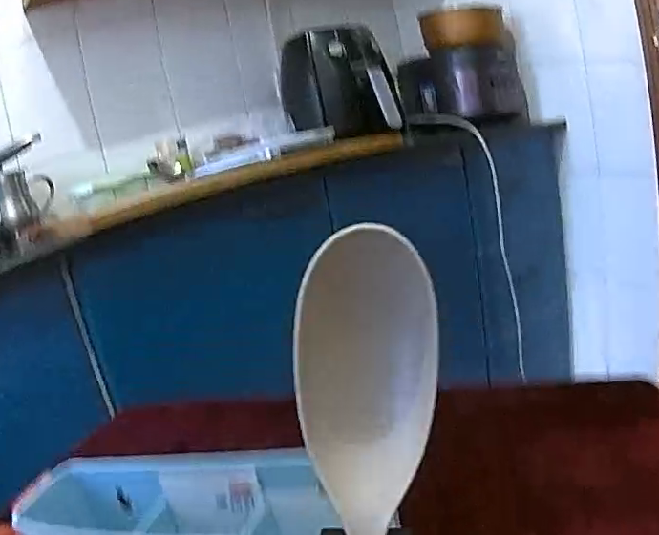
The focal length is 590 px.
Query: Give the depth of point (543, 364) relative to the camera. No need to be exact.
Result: Roughly 1.5 metres.
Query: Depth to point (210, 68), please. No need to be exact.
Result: Point (210, 68) sits about 1.4 metres away.
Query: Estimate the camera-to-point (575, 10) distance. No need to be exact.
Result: Its depth is about 1.3 metres.
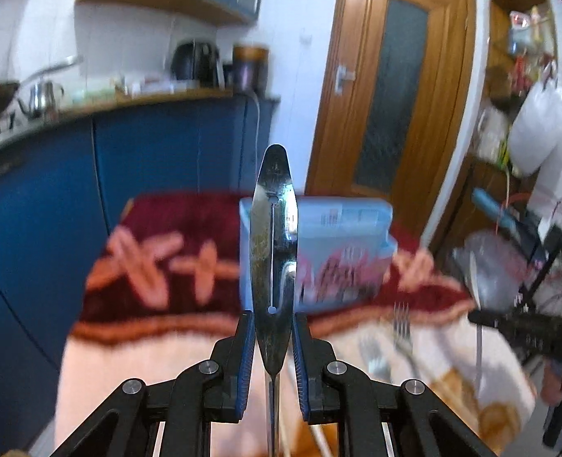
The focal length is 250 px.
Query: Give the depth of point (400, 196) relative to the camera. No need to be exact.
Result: Roughly 1.5 metres.
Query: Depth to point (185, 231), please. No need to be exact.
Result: Point (185, 231) sits about 0.4 metres away.
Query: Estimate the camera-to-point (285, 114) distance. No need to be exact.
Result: Its depth is about 1.5 metres.
